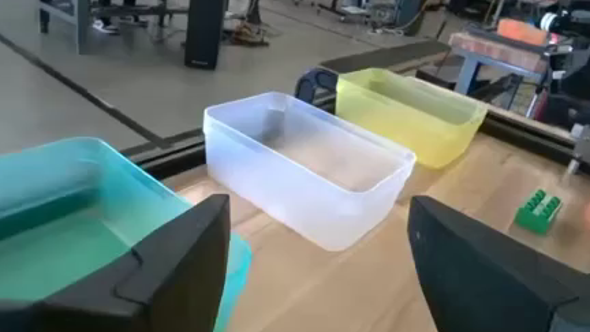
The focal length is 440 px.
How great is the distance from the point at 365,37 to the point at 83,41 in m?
3.099

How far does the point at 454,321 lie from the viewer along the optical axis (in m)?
0.087

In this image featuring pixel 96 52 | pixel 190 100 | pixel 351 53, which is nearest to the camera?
pixel 190 100

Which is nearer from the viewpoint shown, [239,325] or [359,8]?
[239,325]

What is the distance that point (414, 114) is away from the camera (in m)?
0.548

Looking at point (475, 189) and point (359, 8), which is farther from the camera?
point (359, 8)

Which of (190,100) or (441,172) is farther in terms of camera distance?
(190,100)

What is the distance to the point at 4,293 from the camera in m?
0.283

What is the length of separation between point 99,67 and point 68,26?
964 mm

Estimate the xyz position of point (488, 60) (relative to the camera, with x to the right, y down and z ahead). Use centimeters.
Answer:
(69.5, -37.9, 157.9)

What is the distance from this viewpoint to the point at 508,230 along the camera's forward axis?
46.6cm

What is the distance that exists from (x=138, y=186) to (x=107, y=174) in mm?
39

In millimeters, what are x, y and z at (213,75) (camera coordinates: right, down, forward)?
(-627, -697, 3374)

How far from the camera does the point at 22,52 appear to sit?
309.6cm

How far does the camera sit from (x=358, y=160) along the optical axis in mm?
469

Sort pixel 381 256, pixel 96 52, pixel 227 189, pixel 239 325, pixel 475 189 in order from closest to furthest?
pixel 239 325
pixel 381 256
pixel 227 189
pixel 475 189
pixel 96 52

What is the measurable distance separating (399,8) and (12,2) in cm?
411.7

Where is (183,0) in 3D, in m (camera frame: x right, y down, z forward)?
(-1.130, -1.680, 4.382)

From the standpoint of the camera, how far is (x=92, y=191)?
0.348 metres

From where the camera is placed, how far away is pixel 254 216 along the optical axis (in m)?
0.405

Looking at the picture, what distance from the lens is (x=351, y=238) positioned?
1.250 feet

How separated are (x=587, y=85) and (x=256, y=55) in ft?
12.062

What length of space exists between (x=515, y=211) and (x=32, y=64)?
10.677 ft
